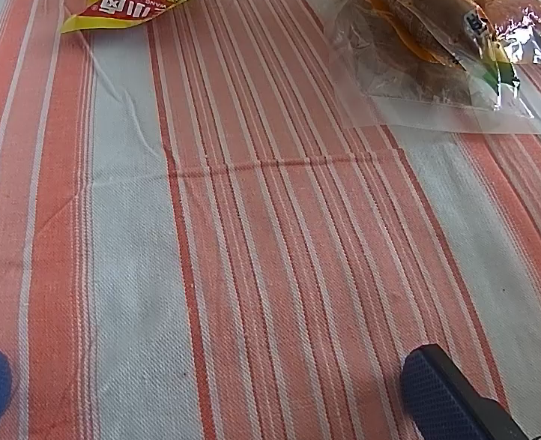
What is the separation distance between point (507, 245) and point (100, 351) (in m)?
0.130

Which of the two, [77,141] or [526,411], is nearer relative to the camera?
[526,411]

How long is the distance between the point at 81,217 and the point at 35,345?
0.139 ft

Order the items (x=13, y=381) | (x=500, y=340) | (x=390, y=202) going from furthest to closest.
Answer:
(x=390, y=202) > (x=500, y=340) > (x=13, y=381)

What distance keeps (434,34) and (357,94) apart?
4.0cm

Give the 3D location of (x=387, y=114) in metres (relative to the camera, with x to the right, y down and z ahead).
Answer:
(0.046, -0.040, 0.173)

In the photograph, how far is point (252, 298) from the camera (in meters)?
0.121

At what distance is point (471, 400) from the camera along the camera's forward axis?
8.5 centimetres

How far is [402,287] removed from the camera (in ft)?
0.422

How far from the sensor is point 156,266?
0.125 m

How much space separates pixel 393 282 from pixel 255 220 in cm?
4.4

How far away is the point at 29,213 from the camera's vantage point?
5.09 inches

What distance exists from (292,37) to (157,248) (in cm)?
12.3

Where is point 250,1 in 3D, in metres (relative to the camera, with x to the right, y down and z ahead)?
(-0.007, -0.110, 0.215)

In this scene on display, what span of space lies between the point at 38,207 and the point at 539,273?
16.5cm

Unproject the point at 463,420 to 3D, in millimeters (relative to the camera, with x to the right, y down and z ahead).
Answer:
(40, 40, 82)

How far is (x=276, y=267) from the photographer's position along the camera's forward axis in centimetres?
12.8

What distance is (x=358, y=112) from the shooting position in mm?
171

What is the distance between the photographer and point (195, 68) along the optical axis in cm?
17.8

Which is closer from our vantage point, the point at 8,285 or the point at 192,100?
the point at 8,285

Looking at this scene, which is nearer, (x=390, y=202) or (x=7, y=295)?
(x=7, y=295)

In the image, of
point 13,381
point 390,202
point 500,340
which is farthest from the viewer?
point 390,202

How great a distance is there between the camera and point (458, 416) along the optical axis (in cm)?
8.4
